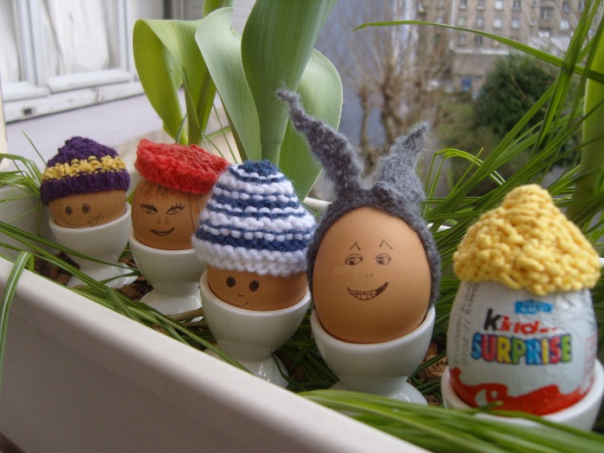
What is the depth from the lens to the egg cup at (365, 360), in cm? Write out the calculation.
Edges: (311, 330), (433, 330)
Real span across the view ≈ 4.9 cm
Apparent span = 433 − 311 = 122 px
Focal length ≈ 610 px
Distance from the camera = focal length × real span / apparent span = 610 × 4.9 / 122 = 24.5 cm
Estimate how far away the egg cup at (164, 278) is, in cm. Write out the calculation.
Edges: (130, 233), (200, 307)
Real span across the view ≈ 5.7 cm
Apparent span = √((200 − 130)² + (307 − 233)²) = 102 px
Distance from the camera = focal length × real span / apparent span = 610 × 5.7 / 102 = 34.1 cm
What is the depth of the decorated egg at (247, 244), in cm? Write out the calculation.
Edges: (254, 161), (255, 311)
Real span across the view ≈ 6.4 cm
Apparent span = √((255 − 254)² + (311 − 161)²) = 150 px
Distance from the camera = focal length × real span / apparent span = 610 × 6.4 / 150 = 26.0 cm
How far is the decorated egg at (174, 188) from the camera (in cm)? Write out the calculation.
Edges: (180, 144), (180, 250)
Real span across the view ≈ 5.7 cm
Apparent span = 250 − 144 = 106 px
Distance from the camera = focal length × real span / apparent span = 610 × 5.7 / 106 = 32.8 cm
